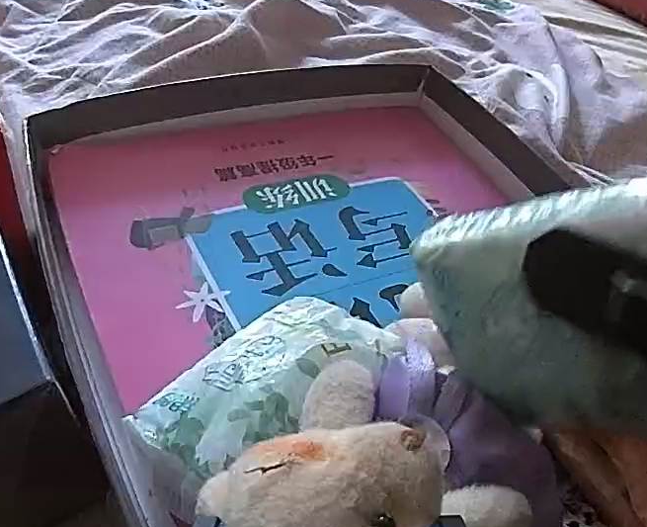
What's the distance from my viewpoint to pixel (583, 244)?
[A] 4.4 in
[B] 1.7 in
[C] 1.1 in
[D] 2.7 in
[A]
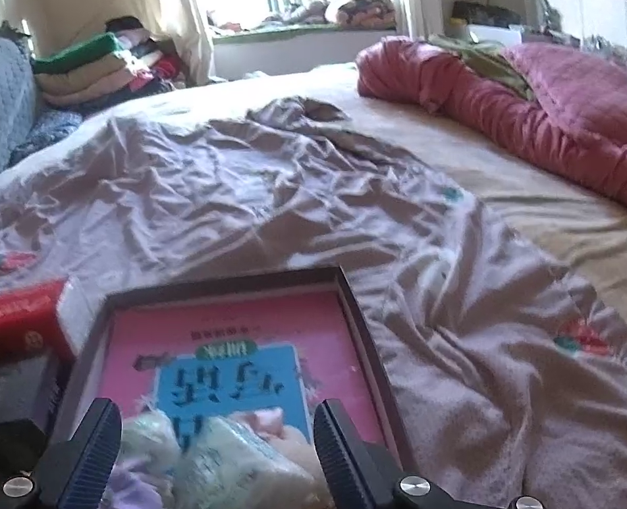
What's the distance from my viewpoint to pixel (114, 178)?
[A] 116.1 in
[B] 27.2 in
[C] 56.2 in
[B]
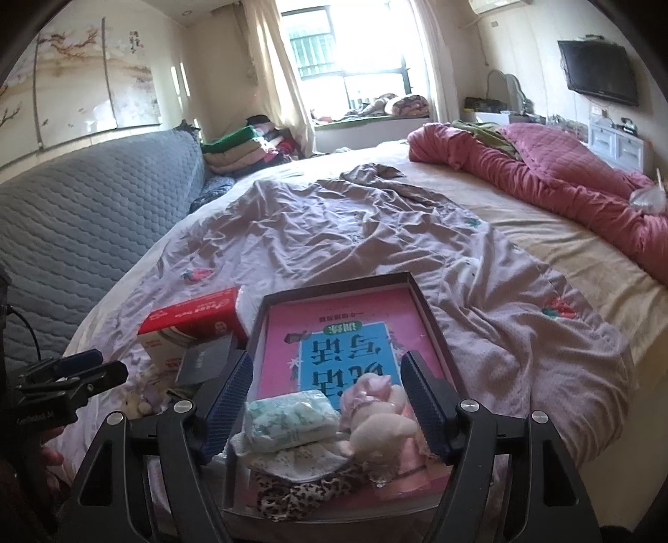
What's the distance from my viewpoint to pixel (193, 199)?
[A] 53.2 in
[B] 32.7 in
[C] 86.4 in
[A]
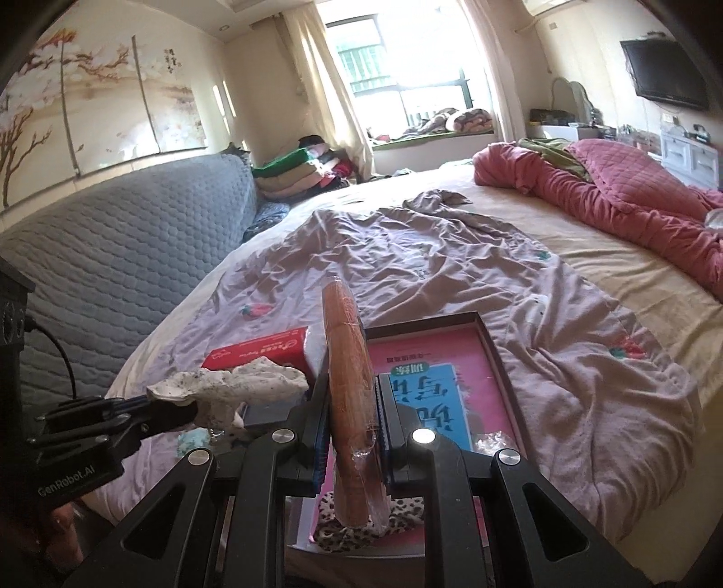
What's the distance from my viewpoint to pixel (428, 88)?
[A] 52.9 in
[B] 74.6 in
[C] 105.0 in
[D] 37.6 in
[C]
